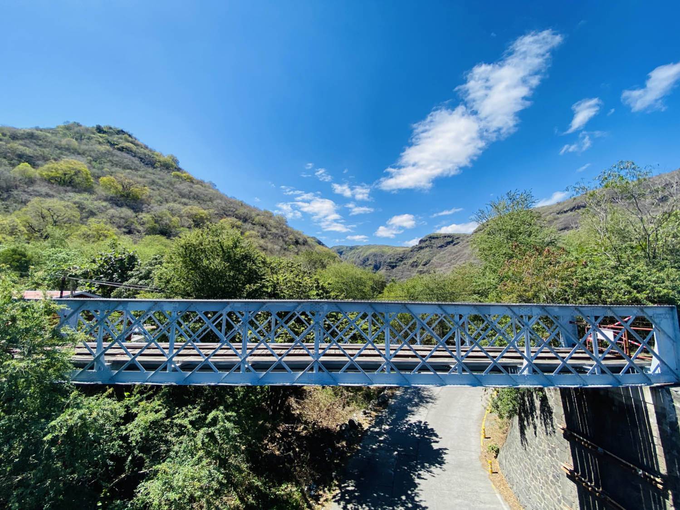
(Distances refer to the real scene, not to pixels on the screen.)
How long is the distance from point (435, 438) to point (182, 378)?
14635 mm

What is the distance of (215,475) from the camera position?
702 cm

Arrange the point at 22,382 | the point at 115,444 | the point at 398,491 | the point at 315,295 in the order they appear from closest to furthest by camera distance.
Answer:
the point at 22,382 → the point at 115,444 → the point at 398,491 → the point at 315,295

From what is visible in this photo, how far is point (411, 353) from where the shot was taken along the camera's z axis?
7719 mm

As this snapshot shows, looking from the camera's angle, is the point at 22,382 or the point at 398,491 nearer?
the point at 22,382

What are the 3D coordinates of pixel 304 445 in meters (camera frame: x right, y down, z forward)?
(-1.71, 9.09, 13.87)

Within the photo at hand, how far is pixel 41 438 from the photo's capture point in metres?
5.16

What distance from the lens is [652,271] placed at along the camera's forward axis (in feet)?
32.0

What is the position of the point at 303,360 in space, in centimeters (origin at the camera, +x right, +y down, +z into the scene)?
(-83, 242, 669)

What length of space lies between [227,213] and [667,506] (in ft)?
263

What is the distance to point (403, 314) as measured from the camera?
3250 centimetres

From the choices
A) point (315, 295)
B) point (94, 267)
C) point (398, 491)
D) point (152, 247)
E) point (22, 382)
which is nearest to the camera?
point (22, 382)

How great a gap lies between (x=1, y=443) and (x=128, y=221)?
5144 centimetres

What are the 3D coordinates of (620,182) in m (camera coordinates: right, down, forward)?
(13.22, -3.41, 13.70)

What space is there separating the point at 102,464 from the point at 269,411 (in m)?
7.95

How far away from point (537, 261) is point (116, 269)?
88.9 ft

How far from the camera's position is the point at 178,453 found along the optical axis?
7223mm

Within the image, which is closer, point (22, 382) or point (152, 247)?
point (22, 382)

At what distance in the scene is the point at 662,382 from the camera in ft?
19.6

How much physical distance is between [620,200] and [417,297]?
69.5ft

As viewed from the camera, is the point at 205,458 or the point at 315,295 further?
the point at 315,295

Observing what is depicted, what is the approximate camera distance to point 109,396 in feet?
30.1

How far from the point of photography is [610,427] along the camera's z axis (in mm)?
7121
